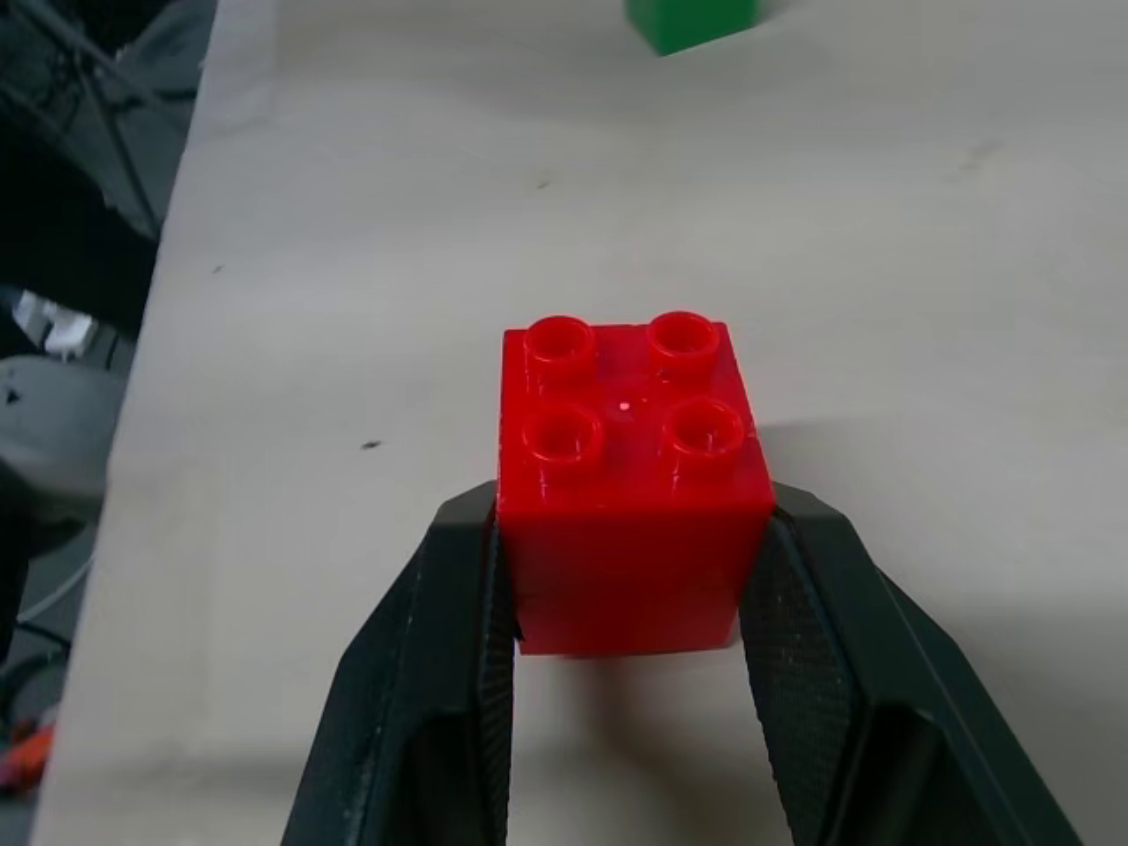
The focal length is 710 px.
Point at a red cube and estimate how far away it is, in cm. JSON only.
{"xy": [637, 501], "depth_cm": 7.5}
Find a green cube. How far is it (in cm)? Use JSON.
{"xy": [695, 27], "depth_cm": 20.4}
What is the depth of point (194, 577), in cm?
12.8
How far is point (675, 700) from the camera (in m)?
0.100
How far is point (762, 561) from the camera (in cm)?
7.9
